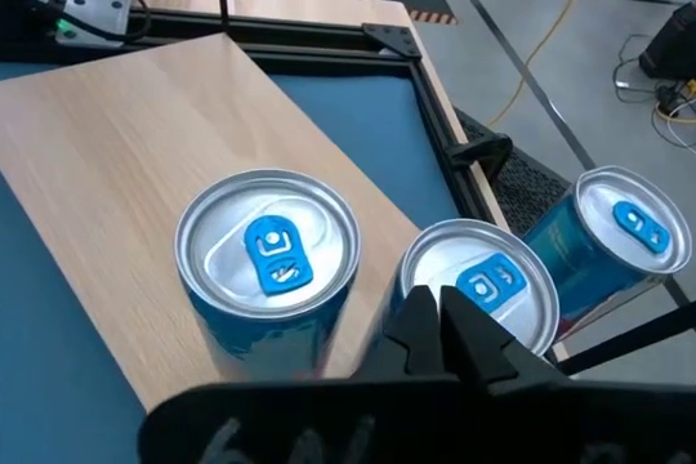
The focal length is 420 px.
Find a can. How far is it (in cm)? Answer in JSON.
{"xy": [610, 240], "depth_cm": 16.0}
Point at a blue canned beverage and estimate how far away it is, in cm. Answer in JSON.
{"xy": [267, 249], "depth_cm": 12.5}
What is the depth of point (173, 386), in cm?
21.3
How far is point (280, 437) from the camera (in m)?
0.037
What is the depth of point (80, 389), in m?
0.236
